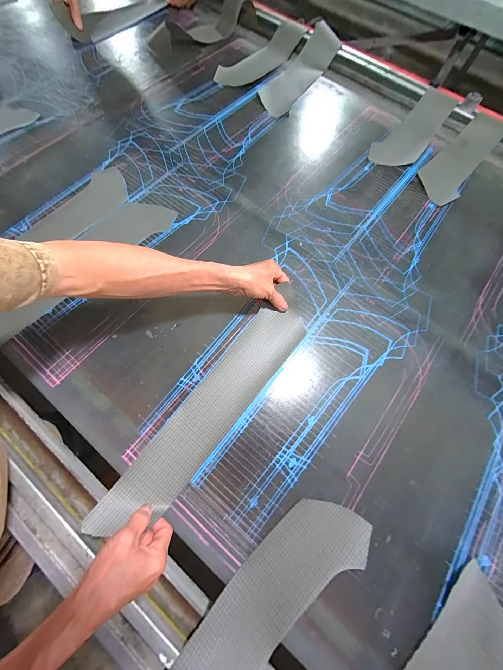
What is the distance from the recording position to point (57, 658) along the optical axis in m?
0.219

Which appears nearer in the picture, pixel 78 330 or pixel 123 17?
pixel 78 330

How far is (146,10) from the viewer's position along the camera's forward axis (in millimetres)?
746

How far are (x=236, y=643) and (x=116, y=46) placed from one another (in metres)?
1.344

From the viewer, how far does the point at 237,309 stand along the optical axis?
0.463 meters

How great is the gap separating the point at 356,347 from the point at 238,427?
0.257 meters

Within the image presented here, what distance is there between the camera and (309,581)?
0.334m

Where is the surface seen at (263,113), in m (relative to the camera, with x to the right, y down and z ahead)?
(0.031, -0.582, 0.638)

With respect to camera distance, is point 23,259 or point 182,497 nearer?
point 23,259

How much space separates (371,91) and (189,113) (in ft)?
1.660

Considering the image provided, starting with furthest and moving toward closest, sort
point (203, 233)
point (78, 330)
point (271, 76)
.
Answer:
point (271, 76), point (203, 233), point (78, 330)

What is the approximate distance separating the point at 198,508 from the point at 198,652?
14.0 cm

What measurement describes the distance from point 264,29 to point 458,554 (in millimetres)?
1298

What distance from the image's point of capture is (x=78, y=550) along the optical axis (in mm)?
312

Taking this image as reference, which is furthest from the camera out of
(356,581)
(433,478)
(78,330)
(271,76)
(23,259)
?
(271,76)

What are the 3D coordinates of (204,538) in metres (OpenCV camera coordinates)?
(-0.067, 0.290, 0.346)

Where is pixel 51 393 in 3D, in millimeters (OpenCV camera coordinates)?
(-327, 96, 397)

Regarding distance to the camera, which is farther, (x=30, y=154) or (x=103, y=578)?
(x=30, y=154)

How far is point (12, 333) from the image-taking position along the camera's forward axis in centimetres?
42.9

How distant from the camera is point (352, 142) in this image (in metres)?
0.608

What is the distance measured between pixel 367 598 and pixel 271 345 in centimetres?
37.7

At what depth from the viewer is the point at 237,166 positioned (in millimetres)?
579

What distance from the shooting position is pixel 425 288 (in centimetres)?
49.2
